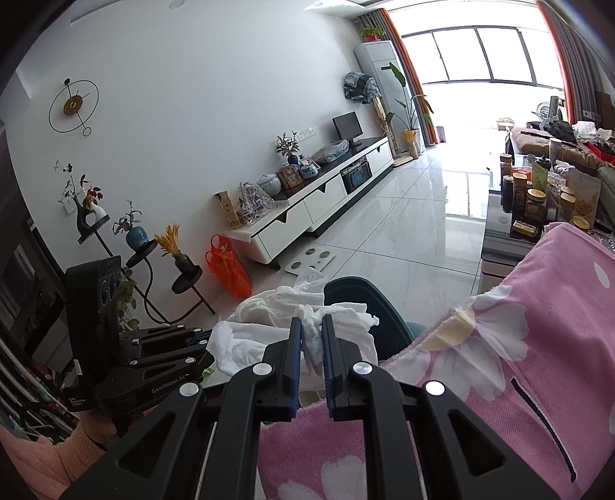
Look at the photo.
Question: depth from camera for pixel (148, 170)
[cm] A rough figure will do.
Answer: about 120 centimetres

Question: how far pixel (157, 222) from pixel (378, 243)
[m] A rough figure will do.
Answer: about 1.49 metres

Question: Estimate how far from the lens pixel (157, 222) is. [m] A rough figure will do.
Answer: about 1.32 metres

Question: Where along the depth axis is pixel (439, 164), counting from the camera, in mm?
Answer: about 2249 millimetres

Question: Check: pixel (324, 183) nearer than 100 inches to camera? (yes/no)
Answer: yes

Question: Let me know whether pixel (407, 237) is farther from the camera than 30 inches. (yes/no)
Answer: yes

